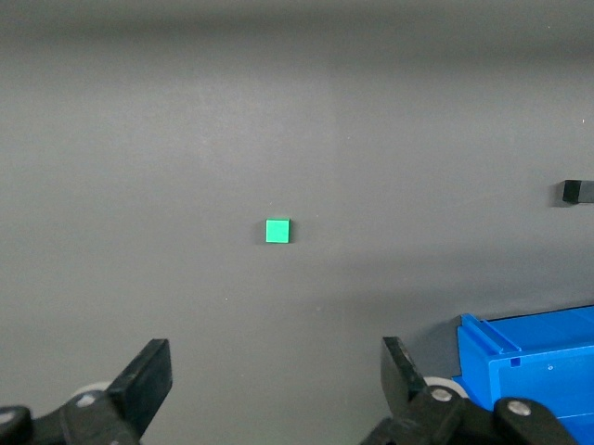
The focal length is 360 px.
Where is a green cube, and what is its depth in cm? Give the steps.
Position in the image: (277, 232)
Opposite edges: (265, 230), (290, 230)
Size in the image = 290 - 265 = 25 px
Real size: about 3.9 cm
Depth = focal length * real size / size in the image = 360 * 3.9 / 25 = 56.2 cm
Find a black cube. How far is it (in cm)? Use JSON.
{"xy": [574, 193], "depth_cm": 57.9}
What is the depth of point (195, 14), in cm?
56.0
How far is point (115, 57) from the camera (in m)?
0.57
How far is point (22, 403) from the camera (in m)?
0.65
